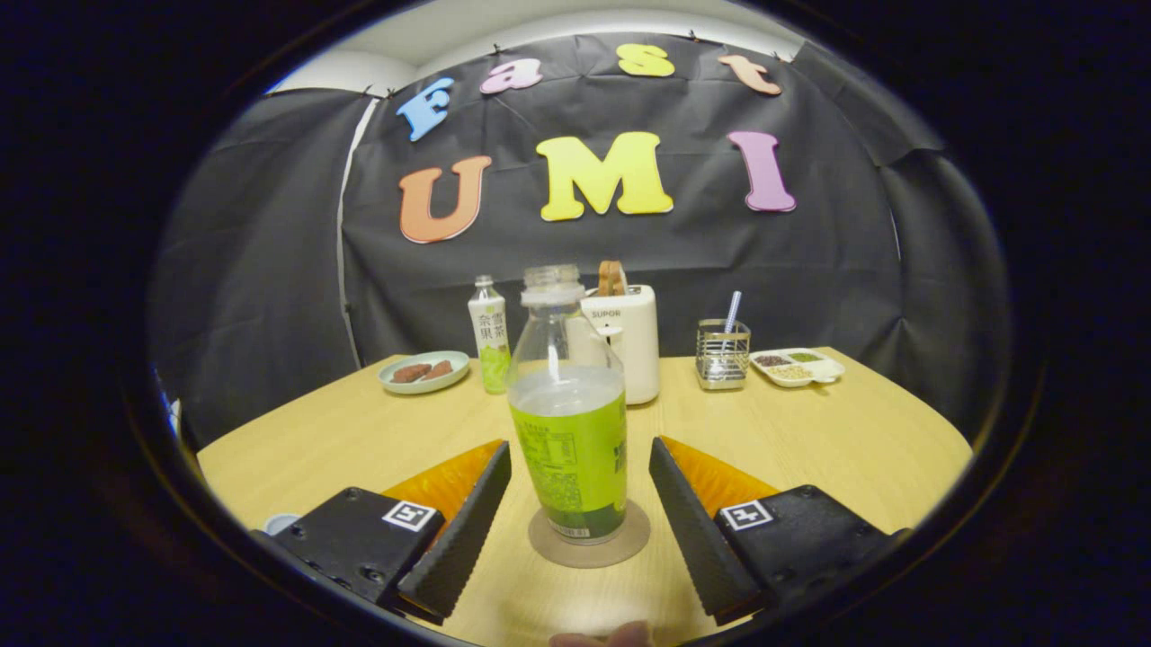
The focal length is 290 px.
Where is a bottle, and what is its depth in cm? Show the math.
Pixel: (565, 371)
Edge pixels: (511, 408), (624, 401)
Size in pixels = √((624 − 511)² + (408 − 401)²) = 113 px
Physical size ≈ 5.6 cm
Depth = focal length × physical size ÷ size in pixels = 290 × 5.6 ÷ 113 = 14.4 cm
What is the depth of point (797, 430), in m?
0.26
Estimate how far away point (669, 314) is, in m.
0.68
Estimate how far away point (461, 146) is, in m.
0.64
